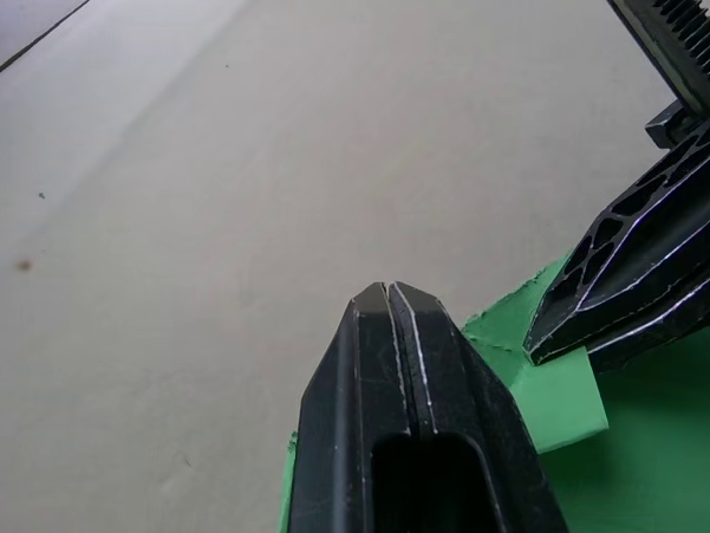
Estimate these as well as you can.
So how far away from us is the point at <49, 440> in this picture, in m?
0.100 m
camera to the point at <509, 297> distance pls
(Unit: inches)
4.6 in
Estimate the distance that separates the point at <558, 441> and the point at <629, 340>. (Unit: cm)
2.5 cm
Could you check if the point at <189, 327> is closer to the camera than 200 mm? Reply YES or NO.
YES
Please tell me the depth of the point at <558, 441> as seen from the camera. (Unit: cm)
9.2 cm
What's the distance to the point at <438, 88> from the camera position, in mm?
172 mm
